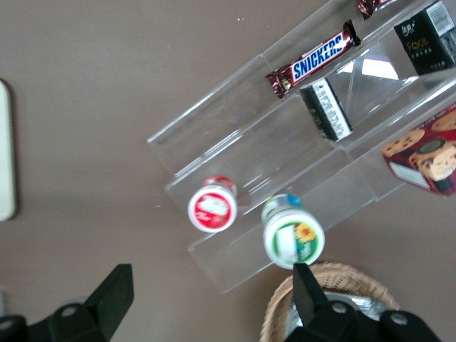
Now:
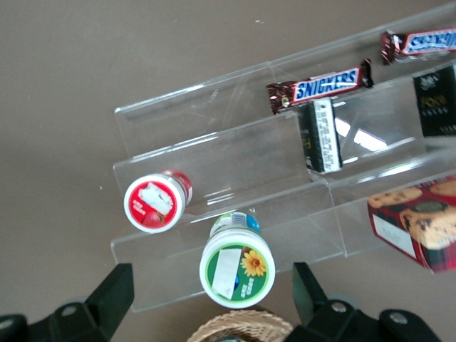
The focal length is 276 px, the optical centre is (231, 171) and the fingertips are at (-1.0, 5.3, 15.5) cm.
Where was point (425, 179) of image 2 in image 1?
[427, 115]
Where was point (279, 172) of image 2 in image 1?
[301, 148]
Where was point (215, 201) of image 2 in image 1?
[256, 189]
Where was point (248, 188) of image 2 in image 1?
[279, 169]
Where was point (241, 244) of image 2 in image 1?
[290, 222]
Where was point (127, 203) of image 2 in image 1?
[193, 216]
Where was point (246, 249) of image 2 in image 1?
[295, 225]
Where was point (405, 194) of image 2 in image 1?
[411, 137]
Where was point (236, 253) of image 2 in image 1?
[289, 229]
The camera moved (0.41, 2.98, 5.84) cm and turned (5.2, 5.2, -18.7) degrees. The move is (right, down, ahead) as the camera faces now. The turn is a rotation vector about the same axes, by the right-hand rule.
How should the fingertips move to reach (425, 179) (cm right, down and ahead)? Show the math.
Match in image 1: (427, 115)
Lens distortion: small
Without the rotation = (427, 115) rotated by (-5.2, -5.2, 18.7) degrees = (394, 200)
Parallax in x = 394 - 425 = -31 px
Pixels from centre = 394 - 231 = 163 px
Depth = (focal length * move right - pixels from centre * move ahead) / parallax = (276 * 0.41 - 163 * 5.84) / (-31) = (113.16 - 951.92) / (-31) = -838.76 / (-31) = 27.1 cm
Right of the camera ~ 19.3 cm
Down from the camera ~ 0.8 cm
Offset = (right, down, depth) - fingertips = (19.3, 0.8, 27.1) - (-1.0, 5.3, 15.5) = (20.3, -4.5, 11.6) cm
Between the fingers? no
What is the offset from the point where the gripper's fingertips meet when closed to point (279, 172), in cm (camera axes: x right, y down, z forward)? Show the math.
Match in image 1: (301, 148)
Lens distortion: small, but there's too little parallax to triangulate reliably
Depth by eye ~ 39.0 cm
Right of the camera = (x - centre x) * depth / focal length = (279 - 231) * 39.0 / 276 = 6.8 cm
Down from the camera = (y - centre y) * depth / focal length = (172 - 171) * 39.0 / 276 = 0.1 cm
Offset = (right, down, depth) - fingertips = (6.8, 0.1, 39.0) - (-1.0, 5.3, 15.5) = (7.8, -5.2, 23.5) cm
Between the fingers? no
